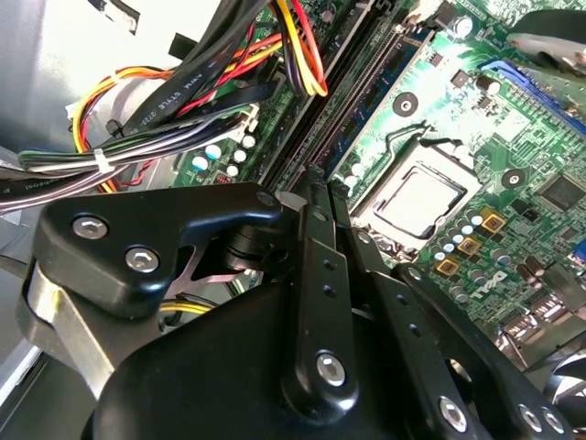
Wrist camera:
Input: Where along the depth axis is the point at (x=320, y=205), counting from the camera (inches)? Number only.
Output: 5
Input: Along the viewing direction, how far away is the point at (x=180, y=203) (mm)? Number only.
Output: 93
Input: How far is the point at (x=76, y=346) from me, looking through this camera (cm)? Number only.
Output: 7
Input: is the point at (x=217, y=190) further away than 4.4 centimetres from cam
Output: Yes.
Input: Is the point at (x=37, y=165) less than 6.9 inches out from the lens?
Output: Yes.
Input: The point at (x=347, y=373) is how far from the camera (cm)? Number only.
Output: 6
